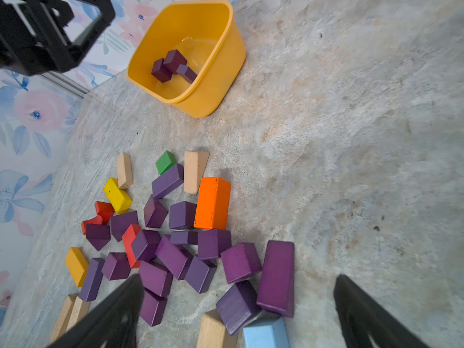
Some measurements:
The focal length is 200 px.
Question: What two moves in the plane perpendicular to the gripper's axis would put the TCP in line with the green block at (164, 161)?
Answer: left: 5.6 inches, down: 2.0 inches

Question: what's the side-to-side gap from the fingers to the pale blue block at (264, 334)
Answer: right: 0.8 inches

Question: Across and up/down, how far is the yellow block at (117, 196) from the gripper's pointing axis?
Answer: left: 10.2 inches, down: 5.0 inches

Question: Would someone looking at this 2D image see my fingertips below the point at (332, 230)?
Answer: yes

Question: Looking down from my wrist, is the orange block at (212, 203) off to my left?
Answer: yes

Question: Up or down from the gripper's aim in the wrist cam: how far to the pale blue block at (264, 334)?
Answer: down: 4.7 inches

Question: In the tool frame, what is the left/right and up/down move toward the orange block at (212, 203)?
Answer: left: 1.6 inches, down: 2.3 inches

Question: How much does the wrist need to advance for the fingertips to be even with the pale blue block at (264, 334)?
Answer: 1.5 inches

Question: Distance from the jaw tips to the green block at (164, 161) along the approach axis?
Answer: 10.2 inches

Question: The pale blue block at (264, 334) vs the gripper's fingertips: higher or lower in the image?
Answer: lower

